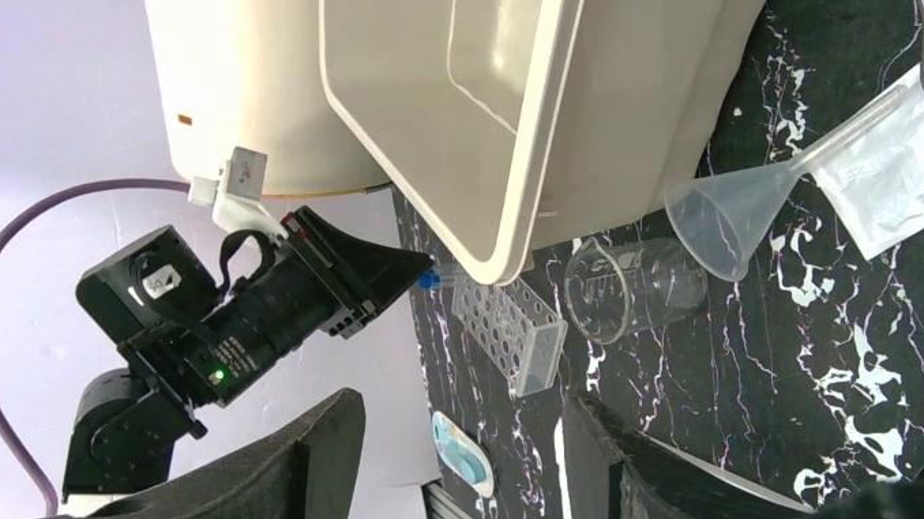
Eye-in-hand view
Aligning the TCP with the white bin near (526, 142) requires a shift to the right.
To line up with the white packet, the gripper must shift right.
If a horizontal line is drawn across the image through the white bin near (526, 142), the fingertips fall below it.
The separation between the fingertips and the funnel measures 0.205 m.
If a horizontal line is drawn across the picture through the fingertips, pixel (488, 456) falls below it.
